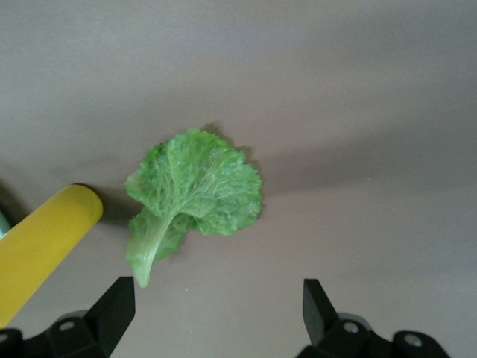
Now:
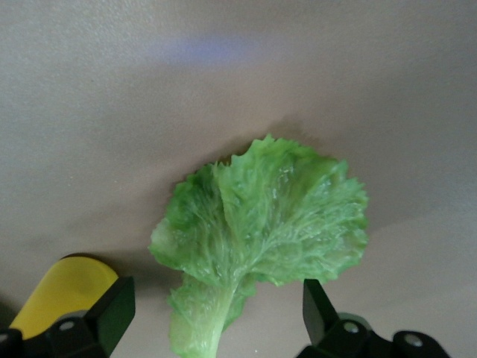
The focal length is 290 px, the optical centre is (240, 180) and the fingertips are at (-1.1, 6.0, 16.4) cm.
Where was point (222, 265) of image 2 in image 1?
[165, 204]
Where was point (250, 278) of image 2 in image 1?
[184, 220]
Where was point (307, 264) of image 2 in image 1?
[217, 215]
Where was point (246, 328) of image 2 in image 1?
[181, 267]
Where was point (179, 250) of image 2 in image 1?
[142, 190]
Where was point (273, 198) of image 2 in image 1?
[202, 168]
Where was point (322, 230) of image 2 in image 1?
[229, 195]
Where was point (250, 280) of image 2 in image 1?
[183, 221]
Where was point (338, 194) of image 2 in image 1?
[239, 173]
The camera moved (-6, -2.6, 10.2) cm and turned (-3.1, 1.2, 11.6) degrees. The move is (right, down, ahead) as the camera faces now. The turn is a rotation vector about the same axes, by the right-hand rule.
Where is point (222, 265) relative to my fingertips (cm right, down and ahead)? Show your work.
Same point in image 1: (165, 204)
Lens distortion: small
Corrected for the turn = (165, 204) rotated by (3.1, -1.2, -11.6) degrees = (164, 204)
Parallax in y = 204 - 265 = -61 px
Pixels from centre = 204 - 180 = 24 px
Depth = (focal length * move down - pixels from centre * move ahead) / parallax = (290 * (-2.6) - 24 * 10.2) / (-61) = (-754 - 244.8) / (-61) = -998.8 / (-61) = 16.4 cm
Right of the camera = (x - centre x) * depth / focal length = (222 - 240) * 16.4 / 290 = -1.0 cm
Down from the camera = (y - centre y) * depth / focal length = (265 - 180) * 16.4 / 290 = 4.8 cm
From the fingertips = (right, down, depth) - fingertips = (-1.0, 4.8, 16.4) - (-1.1, 6.0, 16.4) = (0.1, -1.2, 0.0) cm
Between the fingers? maybe
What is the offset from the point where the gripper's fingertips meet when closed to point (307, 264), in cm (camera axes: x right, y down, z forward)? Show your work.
Same point in image 1: (217, 215)
Lens distortion: small
Corrected for the turn = (217, 215) rotated by (3.1, -1.2, -11.6) degrees = (217, 204)
Parallax in x = 217 - 307 = -90 px
Pixels from centre = 217 - 240 = -23 px
Depth = (focal length * move right - pixels from centre * move ahead) / parallax = (290 * (-6) - (-23) * 10.2) / (-90) = (-1740 - (-234.6)) / (-90) = -1505.4 / (-90) = 16.7 cm
Right of the camera = (x - centre x) * depth / focal length = (307 - 240) * 16.7 / 290 = 3.9 cm
Down from the camera = (y - centre y) * depth / focal length = (264 - 180) * 16.7 / 290 = 4.8 cm
From the fingertips = (right, down, depth) - fingertips = (3.9, 4.8, 16.7) - (-1.1, 6.0, 16.4) = (5.0, -1.2, 0.3) cm
Between the fingers? maybe
